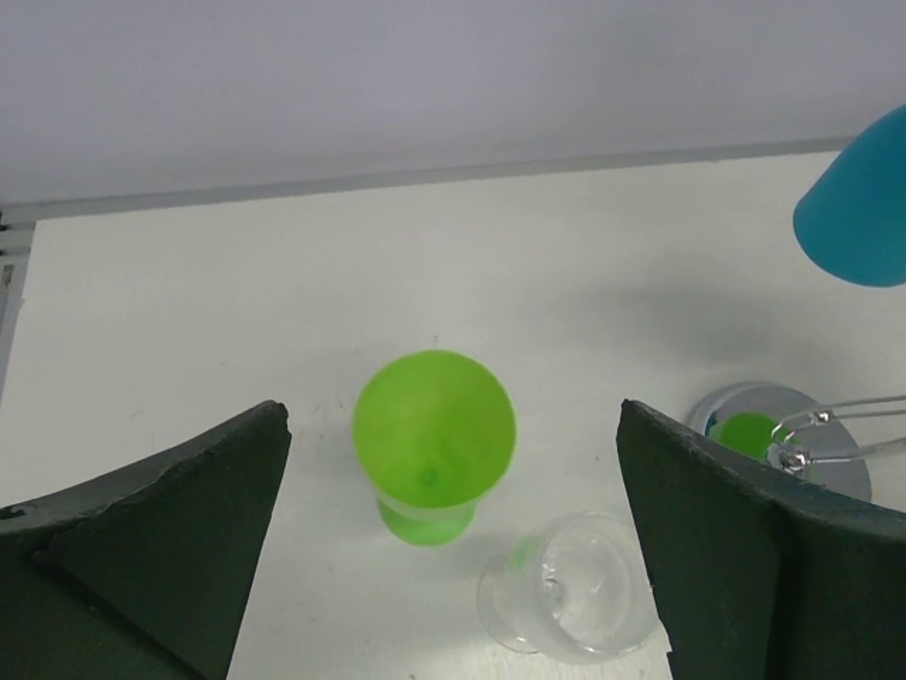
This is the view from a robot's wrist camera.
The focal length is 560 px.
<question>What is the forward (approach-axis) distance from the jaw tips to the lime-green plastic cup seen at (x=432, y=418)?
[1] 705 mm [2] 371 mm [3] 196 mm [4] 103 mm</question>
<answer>[4] 103 mm</answer>
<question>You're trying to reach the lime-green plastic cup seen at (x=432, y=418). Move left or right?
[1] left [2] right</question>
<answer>[1] left</answer>
